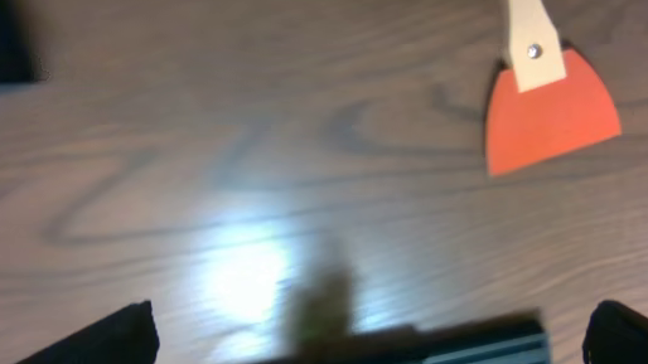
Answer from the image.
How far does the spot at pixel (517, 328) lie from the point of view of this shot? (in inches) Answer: 12.9 inches
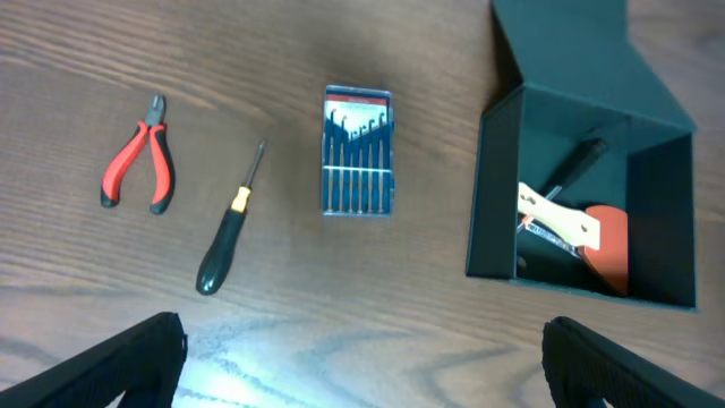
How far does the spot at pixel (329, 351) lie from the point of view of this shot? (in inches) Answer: 13.4 inches
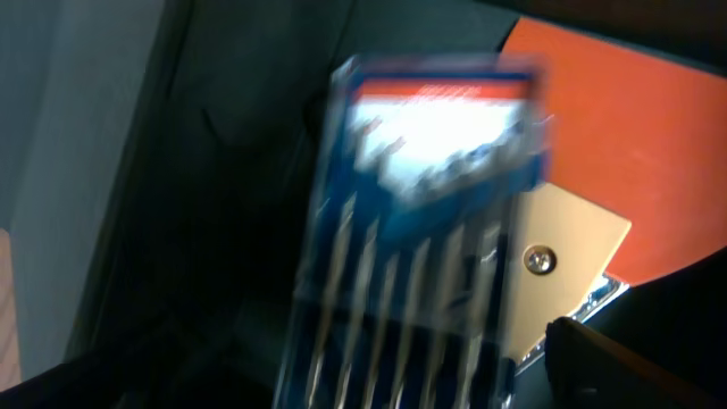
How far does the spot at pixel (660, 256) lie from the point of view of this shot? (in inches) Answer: 4.6 inches
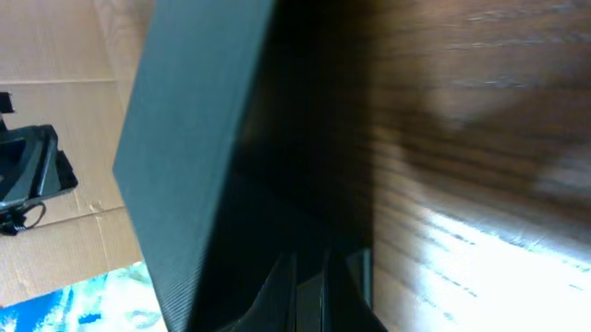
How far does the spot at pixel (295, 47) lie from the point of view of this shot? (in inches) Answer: 5.2 inches
